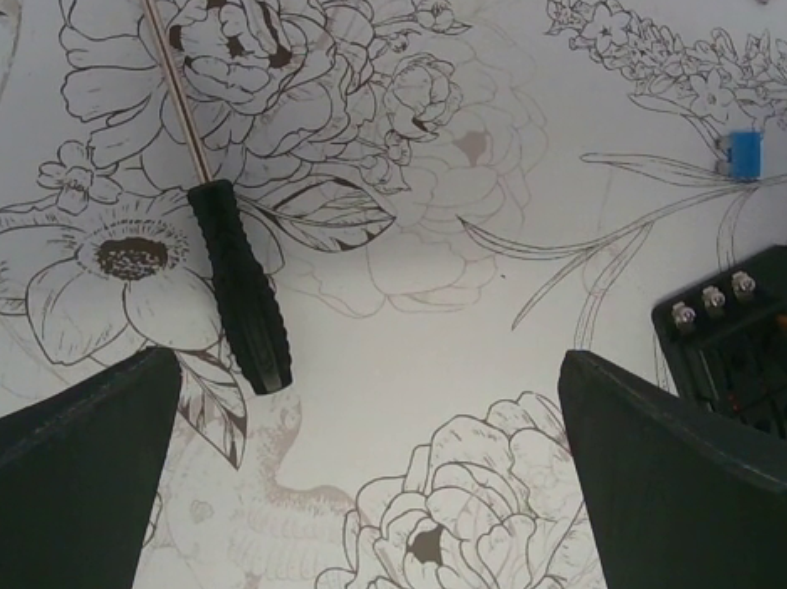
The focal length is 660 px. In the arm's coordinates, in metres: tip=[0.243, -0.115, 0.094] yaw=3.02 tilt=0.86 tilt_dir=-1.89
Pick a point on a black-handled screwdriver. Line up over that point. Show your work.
Black-handled screwdriver: pixel (252, 323)
Where the gripper would land: (302, 321)
Offset right in the picture ≈ -0.018 m
Offset up in the picture ≈ 0.002 m
Picture right, in the arm's axes = (cos(yaw), sin(yaw)) = (cos(3.02), sin(3.02)) = (-0.993, 0.121)
Picture up, in the arm's axes = (-sin(yaw), cos(yaw)) = (-0.121, -0.993)
Move = offset right * picture right + offset up * picture up = -0.018 * (-0.993, 0.121) + 0.002 * (-0.121, -0.993) = (0.018, -0.004) m
New position = tip + move = (0.243, -0.115) + (0.018, -0.004) = (0.261, -0.119) m
Length of the move = sqrt(0.018^2 + (-0.004)^2) = 0.018 m
Lined up before the move (within 0.02 m)? 0.018 < 0.02, so yes
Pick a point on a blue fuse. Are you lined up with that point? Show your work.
Blue fuse: pixel (740, 146)
Where the gripper would land: (302, 321)
Offset right in the picture ≈ 0.181 m
Offset up in the picture ≈ 0.068 m
Picture right, in the arm's axes = (cos(yaw), sin(yaw)) = (cos(3.02), sin(3.02)) = (-0.993, 0.121)
Picture up, in the arm's axes = (-sin(yaw), cos(yaw)) = (-0.121, -0.993)
Move = offset right * picture right + offset up * picture up = 0.181 * (-0.993, 0.121) + 0.068 * (-0.121, -0.993) = (-0.188, -0.046) m
New position = tip + move = (0.243, -0.115) + (-0.188, -0.046) = (0.055, -0.161) m
Length of the move = sqrt((-0.188)^2 + (-0.046)^2) = 0.194 m
Lined up (within 0.02 m)? 0.194 >= 0.02, so no
